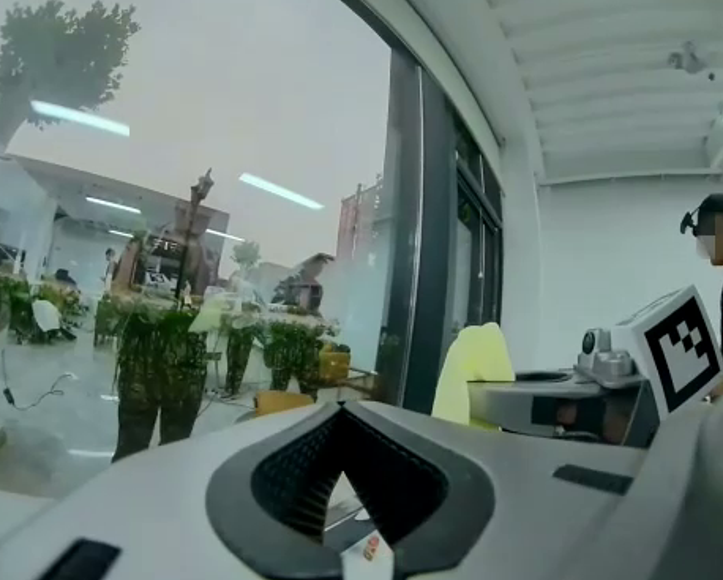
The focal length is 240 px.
camera-nearest of the point at column 460, row 362 and the point at column 427, row 381	point at column 460, row 362
the point at column 303, row 241 ↔ the point at column 468, row 225 distance (centimetres)	92.9
the point at column 157, row 364 depth estimate (centimetres)	41.6
depth reading for the point at column 468, row 225 (centimetres)	124.6
the point at column 461, row 101 depth value (centimetres)	97.4
